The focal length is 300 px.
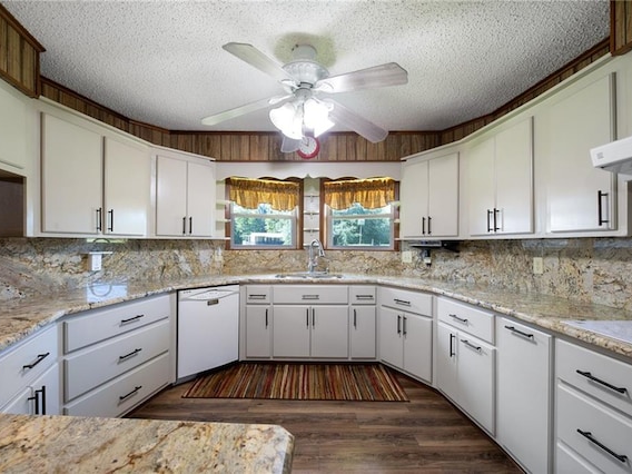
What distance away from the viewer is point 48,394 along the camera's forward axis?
1.51m

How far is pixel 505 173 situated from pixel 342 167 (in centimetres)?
160

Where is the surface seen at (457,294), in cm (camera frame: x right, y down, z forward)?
(102, 41, 216)

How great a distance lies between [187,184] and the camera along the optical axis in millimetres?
2965

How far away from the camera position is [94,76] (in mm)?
2126

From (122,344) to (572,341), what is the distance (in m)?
2.58

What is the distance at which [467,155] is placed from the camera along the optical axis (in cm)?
259

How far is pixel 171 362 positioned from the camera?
8.24 feet

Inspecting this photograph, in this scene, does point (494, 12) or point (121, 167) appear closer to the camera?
point (494, 12)

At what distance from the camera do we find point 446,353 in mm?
2308

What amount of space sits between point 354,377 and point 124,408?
1.80 metres

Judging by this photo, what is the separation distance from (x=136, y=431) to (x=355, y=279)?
2.45 meters

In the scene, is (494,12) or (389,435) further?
(389,435)

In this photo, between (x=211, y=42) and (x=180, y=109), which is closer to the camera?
(x=211, y=42)

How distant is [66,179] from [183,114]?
1202 millimetres

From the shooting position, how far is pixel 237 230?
3.55 metres

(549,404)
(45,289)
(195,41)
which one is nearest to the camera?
(549,404)

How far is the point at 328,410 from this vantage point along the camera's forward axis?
2.20 m

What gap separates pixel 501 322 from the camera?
1.78 m

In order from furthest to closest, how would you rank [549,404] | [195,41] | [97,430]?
[195,41] → [549,404] → [97,430]

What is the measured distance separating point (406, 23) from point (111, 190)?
2337mm

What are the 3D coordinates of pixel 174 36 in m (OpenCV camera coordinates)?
(-0.84, -1.18, 1.73)

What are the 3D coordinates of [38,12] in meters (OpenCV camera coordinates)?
(-1.48, -1.19, 1.55)
